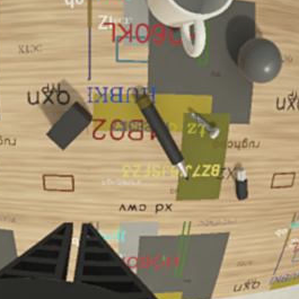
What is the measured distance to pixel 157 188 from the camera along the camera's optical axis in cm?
39.8

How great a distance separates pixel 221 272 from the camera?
0.47 metres

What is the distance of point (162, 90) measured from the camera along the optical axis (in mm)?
356

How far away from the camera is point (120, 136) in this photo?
0.37m

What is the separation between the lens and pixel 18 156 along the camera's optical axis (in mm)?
360

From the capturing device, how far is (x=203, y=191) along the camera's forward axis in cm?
40.9

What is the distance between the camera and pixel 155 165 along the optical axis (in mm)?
387

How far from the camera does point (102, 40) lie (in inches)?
12.89

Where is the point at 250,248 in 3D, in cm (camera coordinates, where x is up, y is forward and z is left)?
(-16.9, 45.8, -17.5)

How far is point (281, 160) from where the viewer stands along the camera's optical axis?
0.41 metres
